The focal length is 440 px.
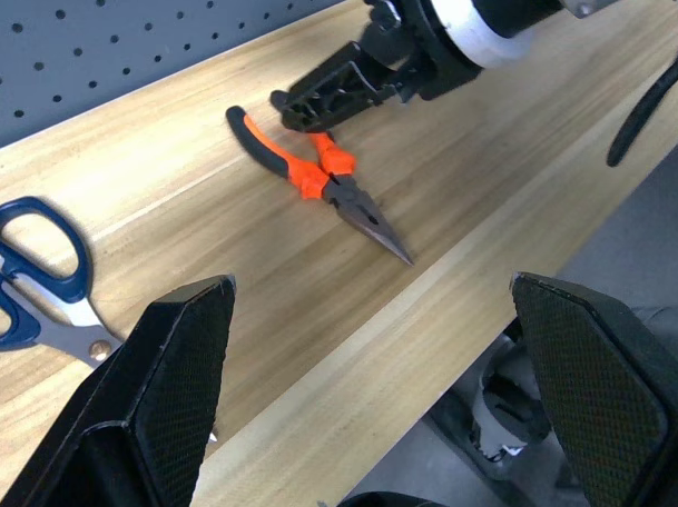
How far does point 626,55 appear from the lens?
1.343 feet

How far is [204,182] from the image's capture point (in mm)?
281

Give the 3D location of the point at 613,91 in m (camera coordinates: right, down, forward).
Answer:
(0.239, -0.141, 0.379)

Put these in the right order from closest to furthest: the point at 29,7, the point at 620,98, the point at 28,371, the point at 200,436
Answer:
the point at 200,436 → the point at 28,371 → the point at 29,7 → the point at 620,98

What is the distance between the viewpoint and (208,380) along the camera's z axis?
3.39 inches

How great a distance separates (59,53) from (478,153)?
0.299 m

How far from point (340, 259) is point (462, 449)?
2.169ft

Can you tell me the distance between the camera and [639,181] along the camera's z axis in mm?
327

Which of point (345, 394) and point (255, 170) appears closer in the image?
point (345, 394)

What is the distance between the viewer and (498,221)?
0.294m

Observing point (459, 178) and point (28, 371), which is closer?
point (28, 371)

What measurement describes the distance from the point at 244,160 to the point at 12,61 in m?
0.158

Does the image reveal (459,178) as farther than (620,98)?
No

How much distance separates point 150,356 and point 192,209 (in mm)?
216

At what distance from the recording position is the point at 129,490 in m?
0.062

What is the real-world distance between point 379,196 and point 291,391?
0.138m

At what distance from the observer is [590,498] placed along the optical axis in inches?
2.95

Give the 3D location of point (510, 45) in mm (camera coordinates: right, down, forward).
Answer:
(70, -86, 179)

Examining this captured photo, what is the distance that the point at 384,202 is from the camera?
0.290m

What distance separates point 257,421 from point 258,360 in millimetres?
31

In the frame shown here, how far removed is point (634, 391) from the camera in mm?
65

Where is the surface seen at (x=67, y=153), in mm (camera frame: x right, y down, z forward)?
(-177, -65, 280)

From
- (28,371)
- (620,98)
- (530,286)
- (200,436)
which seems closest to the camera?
(200,436)
